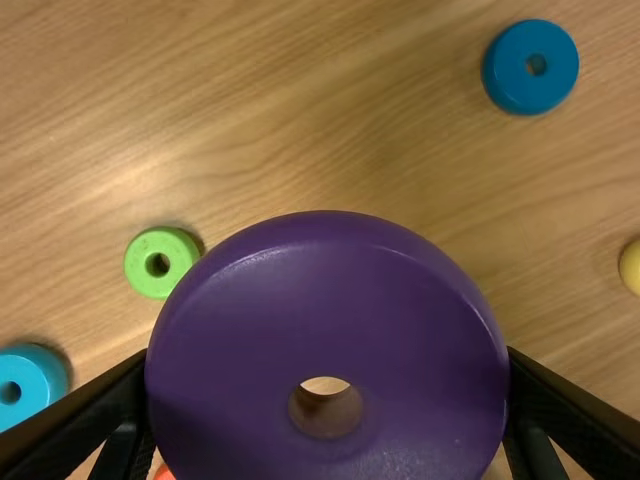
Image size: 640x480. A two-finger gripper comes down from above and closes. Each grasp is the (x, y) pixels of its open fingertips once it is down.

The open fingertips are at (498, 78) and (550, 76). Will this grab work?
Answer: No

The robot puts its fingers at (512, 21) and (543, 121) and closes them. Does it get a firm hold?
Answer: Yes

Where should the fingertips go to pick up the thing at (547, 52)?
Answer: [[491, 24], [556, 121]]

